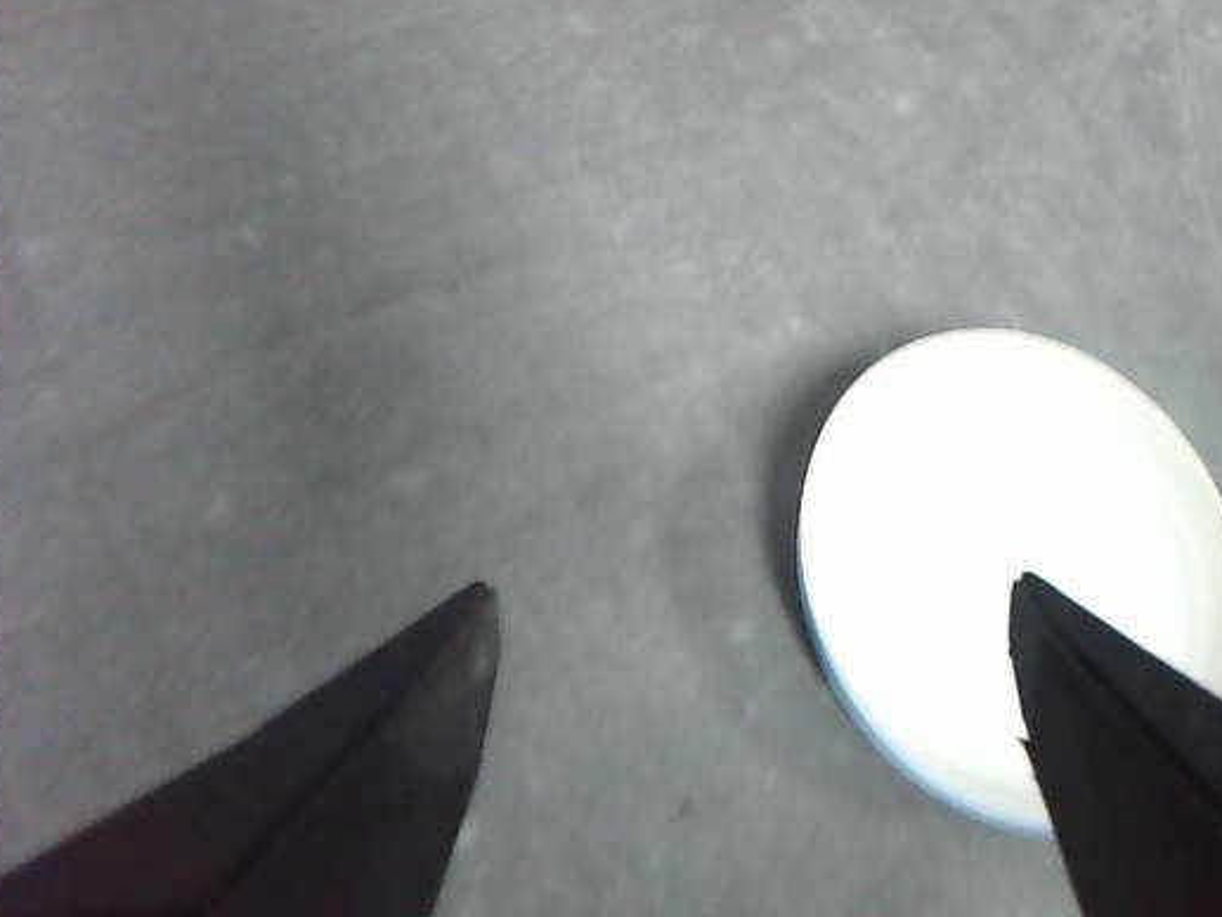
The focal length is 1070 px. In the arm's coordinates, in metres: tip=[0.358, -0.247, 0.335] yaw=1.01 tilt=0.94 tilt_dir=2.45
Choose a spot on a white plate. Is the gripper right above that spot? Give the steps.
White plate: pixel (1024, 549)
Going straight down, the gripper lands at: (605, 902)
Offset right in the image ~ 0.174 m
Offset up in the image ~ 0.141 m
Image right, in the arm's axes = (cos(yaw), sin(yaw)) = (cos(1.01), sin(1.01)) = (0.532, 0.847)
Image up, in the arm's axes = (-sin(yaw), cos(yaw)) = (-0.847, 0.532)
Move = offset right * image right + offset up * image up = 0.174 * (0.532, 0.847) + 0.141 * (-0.847, 0.532) = (-0.027, 0.222) m
Target = tip + move = (0.358, -0.247) + (-0.027, 0.222) = (0.331, -0.025) m
Length of the move = sqrt((-0.027)**2 + 0.222**2) = 0.224 m
Lined up (within 0.02 m)? 0.224 >= 0.02, so no
